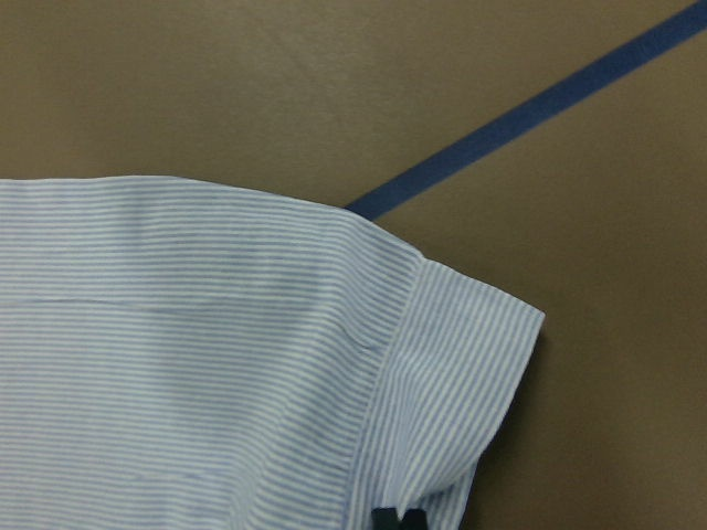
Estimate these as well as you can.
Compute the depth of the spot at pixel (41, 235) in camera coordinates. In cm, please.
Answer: 21.1 cm
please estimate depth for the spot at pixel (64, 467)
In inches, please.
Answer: 7.9 in
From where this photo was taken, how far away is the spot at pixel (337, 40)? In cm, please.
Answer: 19.8 cm
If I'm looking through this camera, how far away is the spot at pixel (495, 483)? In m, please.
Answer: 0.178 m
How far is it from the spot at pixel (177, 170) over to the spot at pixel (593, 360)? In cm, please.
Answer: 17.2 cm
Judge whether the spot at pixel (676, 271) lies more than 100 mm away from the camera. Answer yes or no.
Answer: yes
